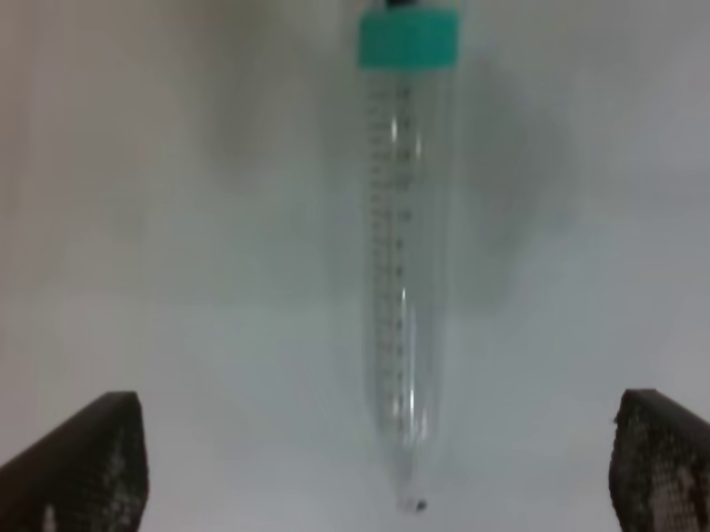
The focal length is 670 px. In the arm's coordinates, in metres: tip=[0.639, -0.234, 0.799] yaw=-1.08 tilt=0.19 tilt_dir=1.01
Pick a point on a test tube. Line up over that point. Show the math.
Test tube: pixel (405, 277)
Spot straight below the gripper: (379, 334)
Error right in the picture ≈ 0.006 m
Error up in the picture ≈ 0.015 m
Picture right, in the arm's axes = (cos(yaw), sin(yaw)) = (cos(-1.08), sin(-1.08)) = (0.471, -0.882)
Picture up, in the arm's axes = (-sin(yaw), cos(yaw)) = (0.882, 0.471)
Move = error right * picture right + error up * picture up = 0.006 * (0.471, -0.882) + 0.015 * (0.882, 0.471) = (0.016, 0.002) m
Target = tip + move = (0.639, -0.234) + (0.016, 0.002) = (0.655, -0.232) m
Length of the move = sqrt(0.016^2 + 0.002^2) = 0.016 m
Lined up before moving (within 0.02 m)? 0.016 < 0.02, so yes
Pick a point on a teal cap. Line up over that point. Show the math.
Teal cap: pixel (408, 39)
Spot straight below the gripper: (379, 334)
Error right in the picture ≈ 0.005 m
Error up in the picture ≈ 0.071 m
Picture right, in the arm's axes = (cos(yaw), sin(yaw)) = (cos(-1.08), sin(-1.08)) = (0.471, -0.882)
Picture up, in the arm's axes = (-sin(yaw), cos(yaw)) = (0.882, 0.471)
Move = error right * picture right + error up * picture up = 0.005 * (0.471, -0.882) + 0.071 * (0.882, 0.471) = (0.065, 0.029) m
Target = tip + move = (0.639, -0.234) + (0.065, 0.029) = (0.704, -0.205) m
Length of the move = sqrt(0.065^2 + 0.029^2) = 0.071 m
Lined up before moving (within 0.02 m)? 0.071 >= 0.02, so no
